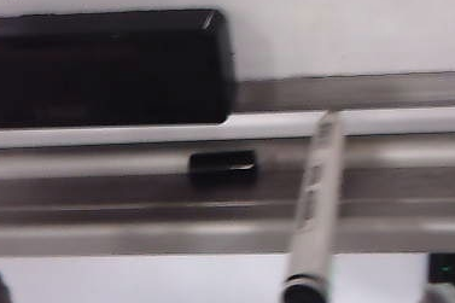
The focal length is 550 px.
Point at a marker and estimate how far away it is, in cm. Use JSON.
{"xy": [307, 285], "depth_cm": 16.8}
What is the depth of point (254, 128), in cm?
27.7
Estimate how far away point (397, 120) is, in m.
0.269
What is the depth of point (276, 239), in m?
0.223
